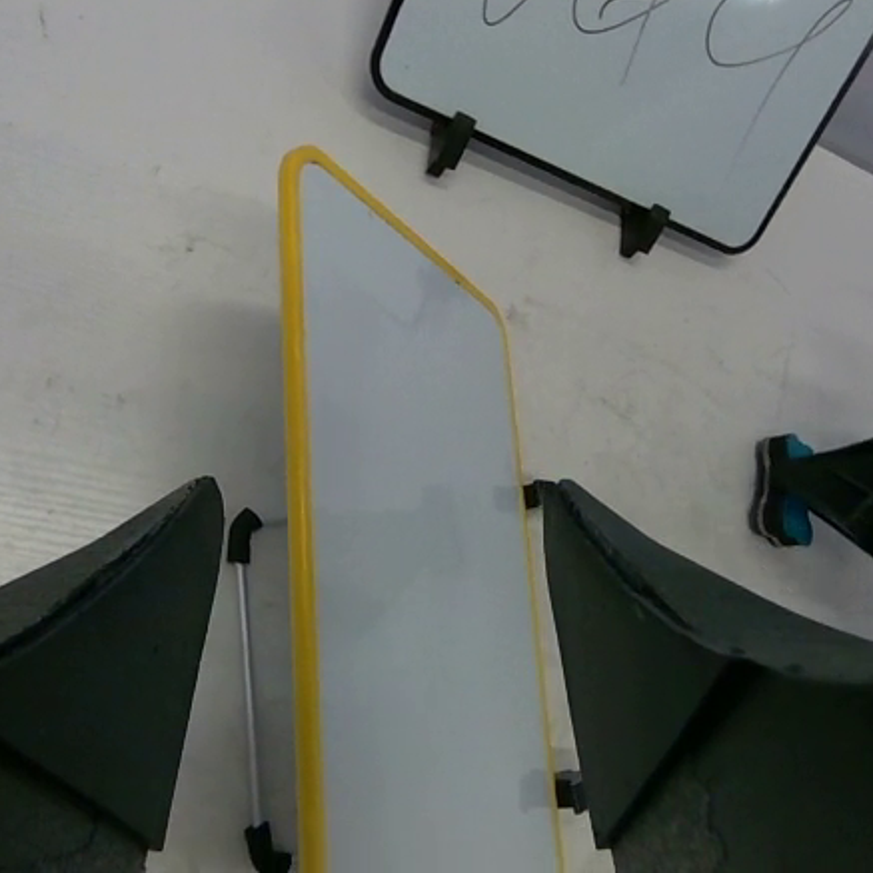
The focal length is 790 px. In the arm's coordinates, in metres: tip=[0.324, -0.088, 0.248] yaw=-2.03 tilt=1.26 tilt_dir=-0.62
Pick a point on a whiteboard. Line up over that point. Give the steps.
Whiteboard: at (662, 58)
Going straight down, the gripper lands at: (165, 591)
Gap right in the picture ≈ 0.238 m
Gap up in the picture ≈ 0.320 m
Picture right, in the arm's axes = (cos(yaw), sin(yaw)) = (cos(-2.03), sin(-2.03)) = (-0.443, -0.896)
Picture up, in the arm's axes = (-sin(yaw), cos(yaw)) = (0.896, -0.443)
Move = gap right × picture right + gap up × picture up = 0.238 × (-0.443, -0.896) + 0.320 × (0.896, -0.443) = (0.181, -0.355) m
Target = tip + move = (0.324, -0.088) + (0.181, -0.355) = (0.505, -0.443) m
Length of the move = √(0.181² + (-0.355)²) = 0.398 m
Already lined up (within 0.02 m)? 0.398 ≥ 0.02, so no
